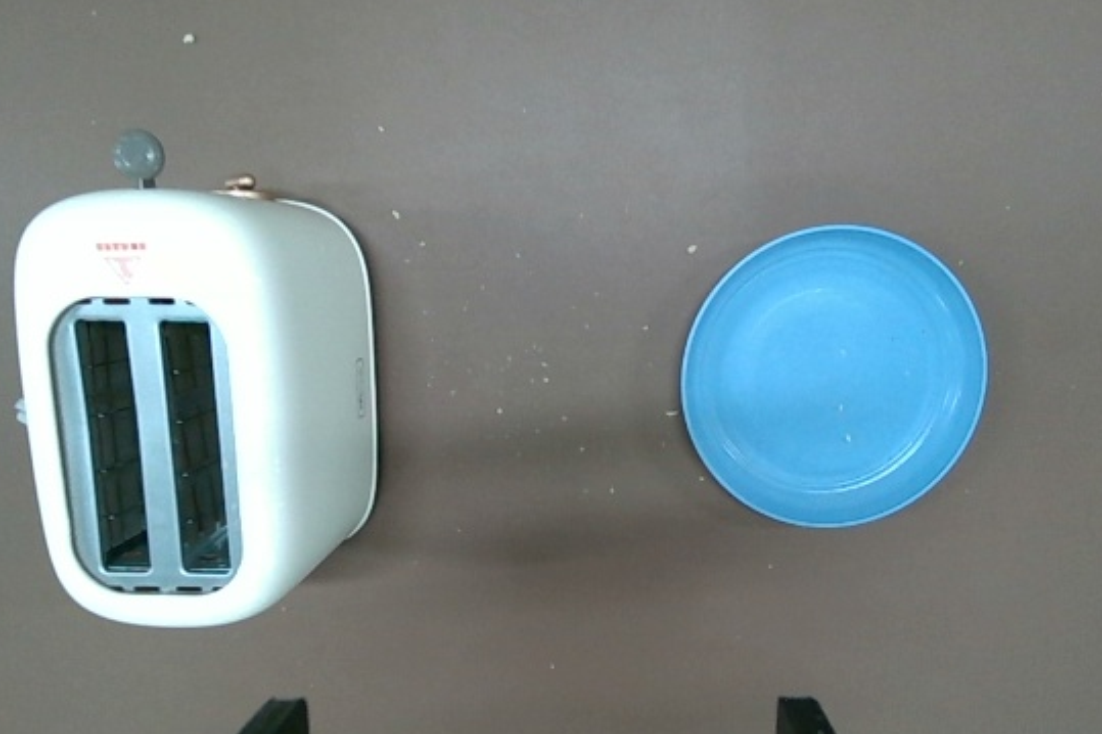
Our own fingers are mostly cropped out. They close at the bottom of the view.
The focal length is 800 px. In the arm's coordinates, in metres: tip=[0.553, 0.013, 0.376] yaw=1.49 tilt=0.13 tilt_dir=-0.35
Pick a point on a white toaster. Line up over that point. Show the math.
White toaster: at (195, 344)
Spot straight below the gripper: (600, 384)
Offset right in the picture ≈ -0.206 m
Offset up in the picture ≈ 0.048 m
Picture right, in the arm's axes = (cos(yaw), sin(yaw)) = (cos(1.49), sin(1.49)) = (0.081, 0.997)
Picture up, in the arm's axes = (-sin(yaw), cos(yaw)) = (-0.997, 0.081)
Move = offset right * picture right + offset up * picture up = -0.206 * (0.081, 0.997) + 0.048 * (-0.997, 0.081) = (-0.065, -0.201) m
New position = tip + move = (0.553, 0.013) + (-0.065, -0.201) = (0.488, -0.188) m
Distance to move = sqrt((-0.065)^2 + (-0.201)^2) = 0.211 m
Already lined up (within 0.02 m)? 0.211 >= 0.02, so no
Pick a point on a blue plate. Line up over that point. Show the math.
Blue plate: at (837, 356)
Spot straight below the gripper: (600, 384)
Offset right in the picture ≈ 0.158 m
Offset up in the picture ≈ 0.017 m
Picture right, in the arm's axes = (cos(yaw), sin(yaw)) = (cos(1.49), sin(1.49)) = (0.081, 0.997)
Picture up, in the arm's axes = (-sin(yaw), cos(yaw)) = (-0.997, 0.081)
Move = offset right * picture right + offset up * picture up = 0.158 * (0.081, 0.997) + 0.017 * (-0.997, 0.081) = (-0.004, 0.159) m
New position = tip + move = (0.553, 0.013) + (-0.004, 0.159) = (0.549, 0.172) m
Distance to move = sqrt((-0.004)^2 + 0.159^2) = 0.159 m
Already lined up (within 0.02 m)? 0.159 >= 0.02, so no
